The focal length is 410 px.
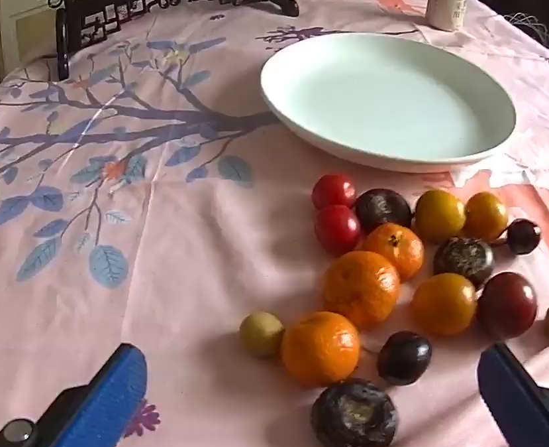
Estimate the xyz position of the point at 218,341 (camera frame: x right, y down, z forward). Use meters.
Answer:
(-0.033, 0.068, 0.227)

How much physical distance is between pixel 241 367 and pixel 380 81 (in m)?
0.34

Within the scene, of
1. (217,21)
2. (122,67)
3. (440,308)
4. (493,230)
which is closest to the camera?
(440,308)

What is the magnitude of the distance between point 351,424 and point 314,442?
0.03 meters

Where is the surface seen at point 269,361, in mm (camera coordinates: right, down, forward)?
(-4, 76, 217)

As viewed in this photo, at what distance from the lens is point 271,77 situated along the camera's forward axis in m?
0.38

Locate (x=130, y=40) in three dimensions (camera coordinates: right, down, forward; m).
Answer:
(-0.226, -0.279, 0.556)

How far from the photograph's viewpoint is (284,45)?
19.73 inches

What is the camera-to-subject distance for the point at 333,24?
566 mm

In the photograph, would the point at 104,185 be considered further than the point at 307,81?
No

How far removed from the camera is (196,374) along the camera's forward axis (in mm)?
213

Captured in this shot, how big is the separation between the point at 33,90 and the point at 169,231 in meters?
0.39

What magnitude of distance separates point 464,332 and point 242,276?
144 millimetres

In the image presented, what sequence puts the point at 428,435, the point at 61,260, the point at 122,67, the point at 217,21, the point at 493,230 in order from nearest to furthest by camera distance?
the point at 428,435
the point at 493,230
the point at 61,260
the point at 122,67
the point at 217,21

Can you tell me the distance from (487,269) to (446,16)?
50.2 centimetres

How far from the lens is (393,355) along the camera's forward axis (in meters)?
0.19

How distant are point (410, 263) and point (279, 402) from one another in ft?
0.37

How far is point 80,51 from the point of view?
553 millimetres

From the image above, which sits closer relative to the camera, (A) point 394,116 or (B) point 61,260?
(B) point 61,260

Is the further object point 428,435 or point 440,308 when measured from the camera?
point 440,308

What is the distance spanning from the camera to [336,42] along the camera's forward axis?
444mm

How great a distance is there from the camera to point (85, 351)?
0.22m

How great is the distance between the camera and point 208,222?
0.29m
